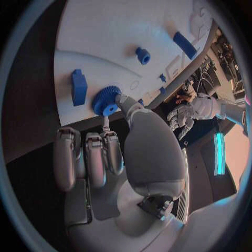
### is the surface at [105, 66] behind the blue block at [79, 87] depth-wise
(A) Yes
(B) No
A

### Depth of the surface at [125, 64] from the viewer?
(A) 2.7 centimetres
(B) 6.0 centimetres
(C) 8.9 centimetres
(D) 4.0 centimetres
C

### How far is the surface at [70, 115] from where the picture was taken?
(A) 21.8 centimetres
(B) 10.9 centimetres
B

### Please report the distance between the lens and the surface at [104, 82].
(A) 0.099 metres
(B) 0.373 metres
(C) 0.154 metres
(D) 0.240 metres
A

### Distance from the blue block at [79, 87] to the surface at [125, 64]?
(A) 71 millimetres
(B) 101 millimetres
A

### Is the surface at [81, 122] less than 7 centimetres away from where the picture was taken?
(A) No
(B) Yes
A

